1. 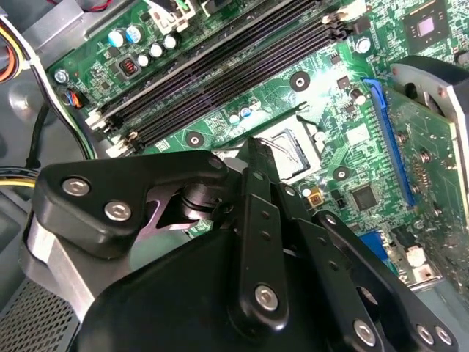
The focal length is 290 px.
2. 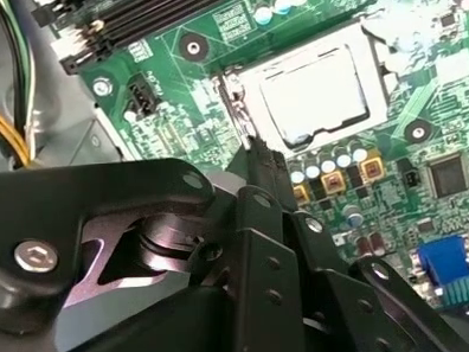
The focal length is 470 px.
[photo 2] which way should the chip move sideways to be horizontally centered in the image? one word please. Left.
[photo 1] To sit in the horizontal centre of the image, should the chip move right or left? Left.
